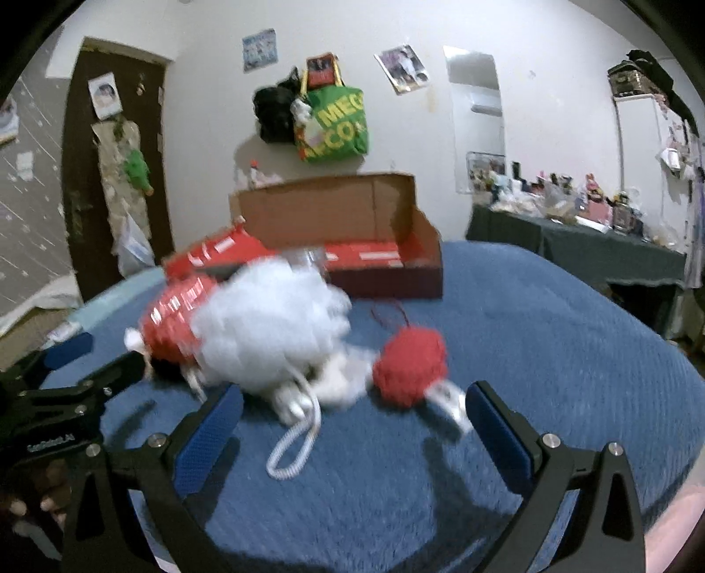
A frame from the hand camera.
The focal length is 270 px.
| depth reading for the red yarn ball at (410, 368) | 14.6 centimeters. |
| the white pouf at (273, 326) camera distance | 11.8 centimeters. |
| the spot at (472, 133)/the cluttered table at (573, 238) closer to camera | The cluttered table at (573, 238). |
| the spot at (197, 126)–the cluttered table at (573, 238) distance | 191.2 centimeters. |
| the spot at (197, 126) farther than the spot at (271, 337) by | 102.5 centimeters. |
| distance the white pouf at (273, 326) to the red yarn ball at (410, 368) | 7.8 centimeters. |
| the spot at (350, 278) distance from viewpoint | 27.3 centimeters. |
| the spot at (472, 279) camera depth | 33.2 centimeters. |
